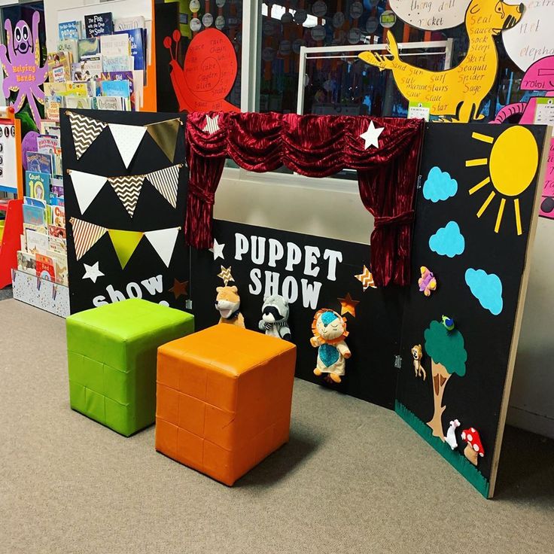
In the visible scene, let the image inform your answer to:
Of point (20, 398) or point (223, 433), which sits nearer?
point (223, 433)

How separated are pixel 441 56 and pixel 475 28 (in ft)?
0.62

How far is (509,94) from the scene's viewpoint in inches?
97.7

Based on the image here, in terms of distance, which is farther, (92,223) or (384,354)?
(92,223)

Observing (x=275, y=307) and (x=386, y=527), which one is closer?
(x=386, y=527)

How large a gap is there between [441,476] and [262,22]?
269cm

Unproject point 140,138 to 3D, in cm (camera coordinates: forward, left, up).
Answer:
(323, 80, 81)

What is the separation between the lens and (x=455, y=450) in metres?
2.33

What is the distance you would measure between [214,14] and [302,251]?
66.5 inches

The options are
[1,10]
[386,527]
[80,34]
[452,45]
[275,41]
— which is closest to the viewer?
[386,527]

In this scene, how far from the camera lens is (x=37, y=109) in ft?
15.5

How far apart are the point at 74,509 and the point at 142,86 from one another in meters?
2.66

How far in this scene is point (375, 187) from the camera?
2.58 m

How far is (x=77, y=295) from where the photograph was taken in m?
3.71

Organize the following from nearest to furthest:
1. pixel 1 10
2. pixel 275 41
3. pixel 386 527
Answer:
1. pixel 386 527
2. pixel 275 41
3. pixel 1 10

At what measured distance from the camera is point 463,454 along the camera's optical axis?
2289mm

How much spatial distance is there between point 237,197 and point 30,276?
1805 millimetres

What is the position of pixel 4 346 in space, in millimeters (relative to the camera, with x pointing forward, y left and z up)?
(3385, 1666, -425)

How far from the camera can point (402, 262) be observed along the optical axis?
2.57 meters

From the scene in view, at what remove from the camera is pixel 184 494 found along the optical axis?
212 centimetres

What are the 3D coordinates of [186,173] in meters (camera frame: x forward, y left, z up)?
(3.14, 0.51, 0.59)

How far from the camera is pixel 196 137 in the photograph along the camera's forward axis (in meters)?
3.01

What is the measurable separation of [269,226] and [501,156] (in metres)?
1.55
